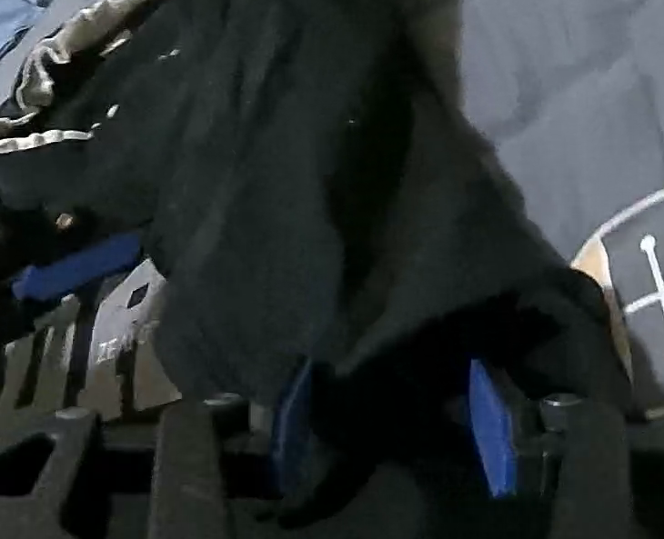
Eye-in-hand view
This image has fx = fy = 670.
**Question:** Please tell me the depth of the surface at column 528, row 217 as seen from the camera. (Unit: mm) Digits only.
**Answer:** 177

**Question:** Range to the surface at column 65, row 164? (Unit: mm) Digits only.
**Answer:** 340

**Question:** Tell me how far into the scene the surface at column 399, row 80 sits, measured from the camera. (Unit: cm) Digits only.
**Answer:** 19.2

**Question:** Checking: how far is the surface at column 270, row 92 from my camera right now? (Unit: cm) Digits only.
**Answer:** 18.5

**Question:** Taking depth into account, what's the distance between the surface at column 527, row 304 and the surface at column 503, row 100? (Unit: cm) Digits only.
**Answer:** 8.9

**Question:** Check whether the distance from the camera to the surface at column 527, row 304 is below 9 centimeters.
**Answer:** No

